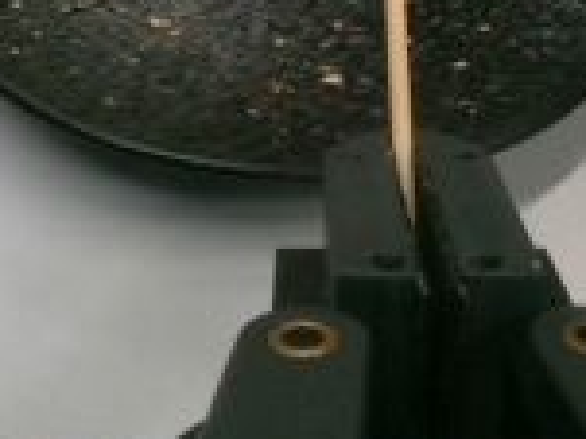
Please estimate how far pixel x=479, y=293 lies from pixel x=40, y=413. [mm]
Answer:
121 millimeters.
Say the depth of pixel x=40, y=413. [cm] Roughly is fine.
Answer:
17 centimeters.
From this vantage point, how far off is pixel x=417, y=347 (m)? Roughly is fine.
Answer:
0.08 meters.
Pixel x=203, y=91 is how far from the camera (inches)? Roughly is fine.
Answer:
8 inches.
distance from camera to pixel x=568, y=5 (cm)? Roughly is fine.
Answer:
24 centimeters.
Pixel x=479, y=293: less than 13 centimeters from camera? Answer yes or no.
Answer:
Yes.
